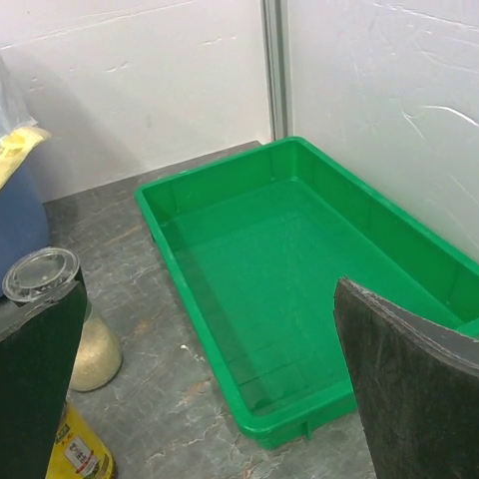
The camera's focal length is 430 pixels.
does the gripper need to shift left to line up with the green tray @ (270, 224)
(Y/N)
=> N
Camera distance of the green tray @ (270, 224)?
=> Estimated at 55.9 cm.
